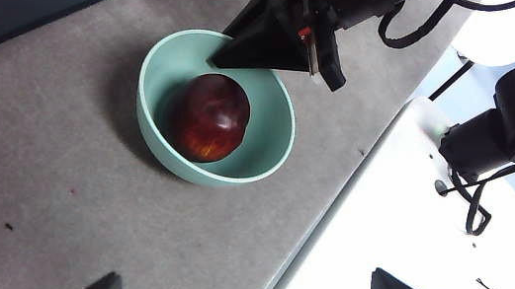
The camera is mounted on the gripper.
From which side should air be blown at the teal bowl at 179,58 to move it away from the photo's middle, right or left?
right
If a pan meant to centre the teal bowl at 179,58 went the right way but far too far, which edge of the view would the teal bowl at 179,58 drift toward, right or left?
right
